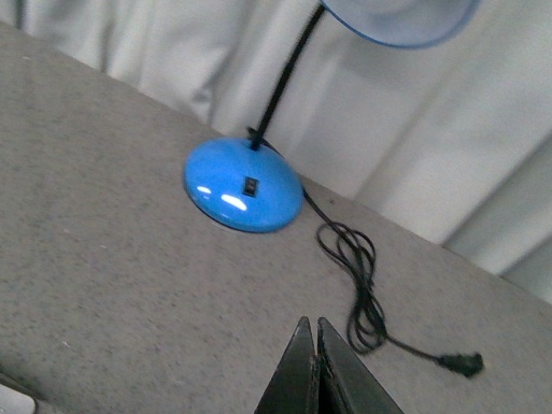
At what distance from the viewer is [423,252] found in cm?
54.8

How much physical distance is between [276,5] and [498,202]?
0.350 metres

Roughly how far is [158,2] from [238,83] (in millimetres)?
121

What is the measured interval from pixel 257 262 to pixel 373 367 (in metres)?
0.152

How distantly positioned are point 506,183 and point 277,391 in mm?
529

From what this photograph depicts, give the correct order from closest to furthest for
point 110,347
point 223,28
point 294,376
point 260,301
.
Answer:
point 294,376
point 110,347
point 260,301
point 223,28

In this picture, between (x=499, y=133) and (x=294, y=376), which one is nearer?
(x=294, y=376)

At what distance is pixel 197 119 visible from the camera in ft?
1.867

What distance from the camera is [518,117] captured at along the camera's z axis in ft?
1.462

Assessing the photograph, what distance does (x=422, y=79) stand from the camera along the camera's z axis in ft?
1.504

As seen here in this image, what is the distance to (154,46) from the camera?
51.0cm

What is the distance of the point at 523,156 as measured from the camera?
0.464m

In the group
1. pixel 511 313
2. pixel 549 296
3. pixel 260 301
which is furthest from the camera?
pixel 549 296

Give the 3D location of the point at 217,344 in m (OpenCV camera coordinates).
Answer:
(-0.050, 0.119, 0.362)

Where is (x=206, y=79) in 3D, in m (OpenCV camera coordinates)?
(-0.084, -0.153, 0.520)

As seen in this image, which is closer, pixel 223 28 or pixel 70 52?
pixel 223 28

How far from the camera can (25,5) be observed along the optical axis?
0.548 m

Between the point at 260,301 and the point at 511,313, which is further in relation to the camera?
the point at 511,313

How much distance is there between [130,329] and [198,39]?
1.069 ft

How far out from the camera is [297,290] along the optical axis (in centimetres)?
43.3

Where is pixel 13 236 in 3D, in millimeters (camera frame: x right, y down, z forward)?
(-229, 25, 366)

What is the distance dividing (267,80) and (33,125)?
0.864 ft

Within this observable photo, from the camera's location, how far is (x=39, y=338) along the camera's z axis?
314mm
